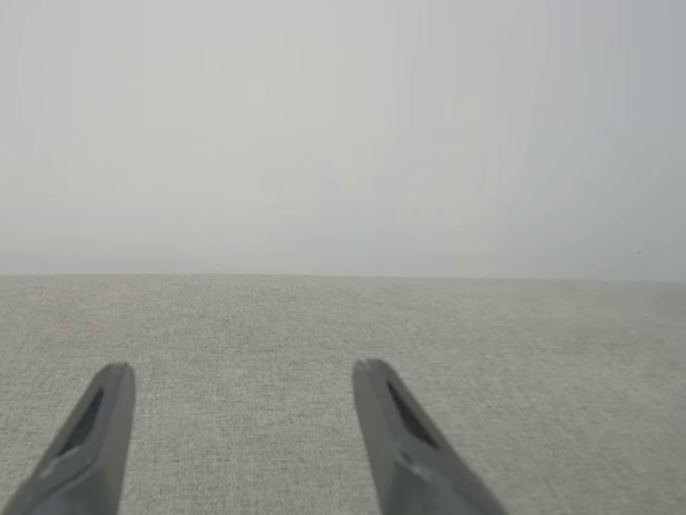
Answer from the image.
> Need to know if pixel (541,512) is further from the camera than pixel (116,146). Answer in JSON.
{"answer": false}
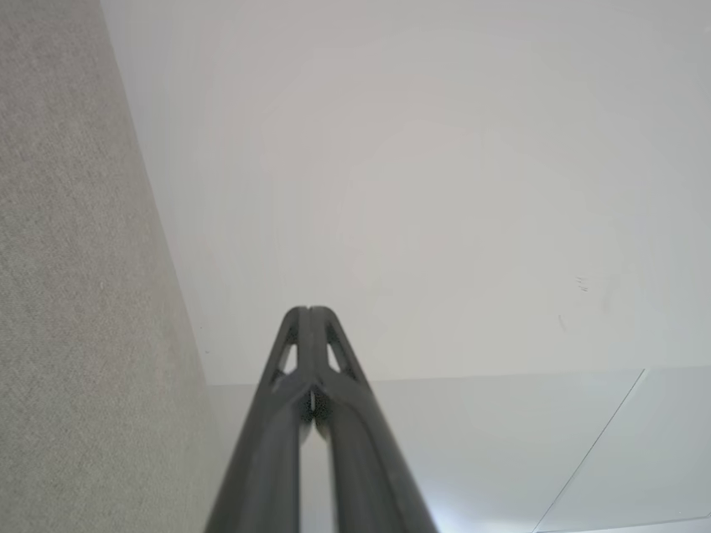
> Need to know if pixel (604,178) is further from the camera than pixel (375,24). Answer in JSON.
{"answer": true}
